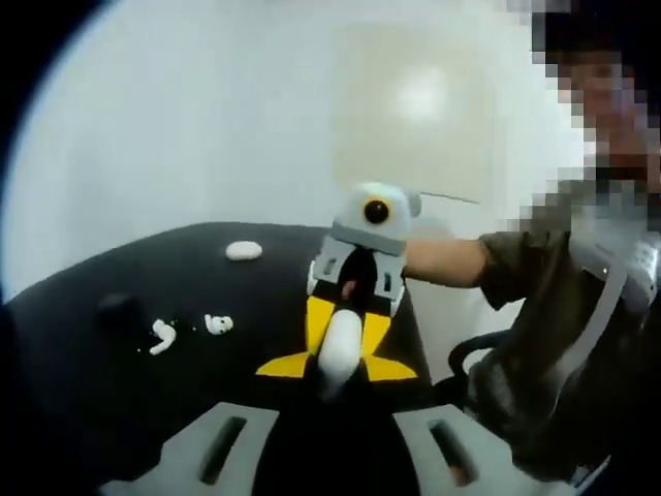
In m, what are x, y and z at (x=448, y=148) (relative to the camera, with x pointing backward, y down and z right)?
(-0.609, -0.364, 0.378)

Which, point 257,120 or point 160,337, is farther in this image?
point 257,120

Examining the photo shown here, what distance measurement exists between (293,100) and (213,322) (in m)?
0.768

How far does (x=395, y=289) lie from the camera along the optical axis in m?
0.183

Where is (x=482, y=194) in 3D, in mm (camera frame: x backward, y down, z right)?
(-632, -216, 517)

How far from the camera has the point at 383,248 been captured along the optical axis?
21.8 cm

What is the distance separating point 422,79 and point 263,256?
0.783 m

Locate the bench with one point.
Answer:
(155, 393)

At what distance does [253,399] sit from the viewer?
6.3 centimetres

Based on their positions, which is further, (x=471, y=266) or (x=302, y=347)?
(x=471, y=266)

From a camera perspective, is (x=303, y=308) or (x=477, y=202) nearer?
(x=303, y=308)

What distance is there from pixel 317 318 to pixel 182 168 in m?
0.774

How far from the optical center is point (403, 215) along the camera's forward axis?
0.647 ft

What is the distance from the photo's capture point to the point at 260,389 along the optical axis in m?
0.070

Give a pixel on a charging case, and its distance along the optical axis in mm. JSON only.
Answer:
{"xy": [340, 346], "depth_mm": 101}

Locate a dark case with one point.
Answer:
(120, 309)

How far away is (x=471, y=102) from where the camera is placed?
1.756ft

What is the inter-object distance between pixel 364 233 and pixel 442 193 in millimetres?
586

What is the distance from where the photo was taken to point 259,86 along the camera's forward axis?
0.613m

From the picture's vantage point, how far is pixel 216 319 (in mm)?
155
